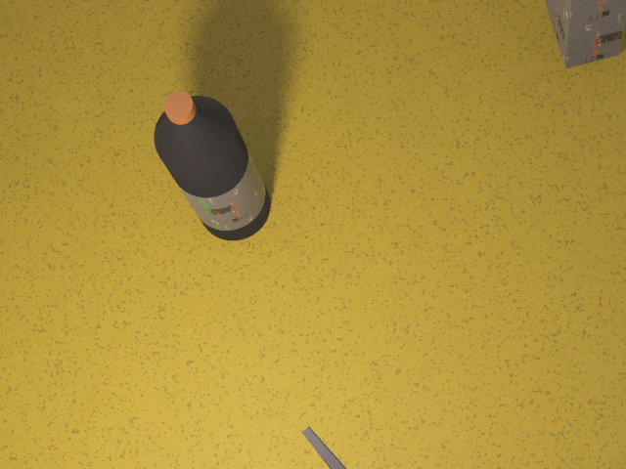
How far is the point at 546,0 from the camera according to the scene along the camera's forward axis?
1.75 meters

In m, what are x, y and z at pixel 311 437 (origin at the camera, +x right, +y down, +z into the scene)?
(-0.001, 0.171, 1.209)

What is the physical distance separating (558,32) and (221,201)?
465 millimetres

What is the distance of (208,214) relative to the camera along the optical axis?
162.7 centimetres

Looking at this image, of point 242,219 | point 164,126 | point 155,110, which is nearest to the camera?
point 164,126

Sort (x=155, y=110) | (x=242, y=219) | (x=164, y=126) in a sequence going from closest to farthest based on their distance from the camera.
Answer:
(x=164, y=126) < (x=242, y=219) < (x=155, y=110)

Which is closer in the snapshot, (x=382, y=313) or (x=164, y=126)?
(x=164, y=126)

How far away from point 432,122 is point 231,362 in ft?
1.24

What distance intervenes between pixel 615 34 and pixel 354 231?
38.1 centimetres

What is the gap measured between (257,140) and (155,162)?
5.11 inches

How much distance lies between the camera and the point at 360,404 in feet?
5.36

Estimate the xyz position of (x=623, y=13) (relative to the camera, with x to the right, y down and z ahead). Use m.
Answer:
(0.351, -0.250, 1.617)

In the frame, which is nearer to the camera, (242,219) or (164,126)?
(164,126)

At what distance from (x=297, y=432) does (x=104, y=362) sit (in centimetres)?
24.8

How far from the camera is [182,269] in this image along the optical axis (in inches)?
67.44

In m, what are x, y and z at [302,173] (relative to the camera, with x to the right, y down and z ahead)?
(-0.012, -0.074, 1.731)

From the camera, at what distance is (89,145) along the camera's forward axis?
1.78 metres

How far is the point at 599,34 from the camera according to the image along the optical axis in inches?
65.23

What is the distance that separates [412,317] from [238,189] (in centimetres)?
25.7

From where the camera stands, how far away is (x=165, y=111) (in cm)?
143.6

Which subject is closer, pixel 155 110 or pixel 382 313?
pixel 382 313

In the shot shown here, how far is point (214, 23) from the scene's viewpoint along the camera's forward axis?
1.81 metres

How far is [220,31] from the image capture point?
180.5 centimetres
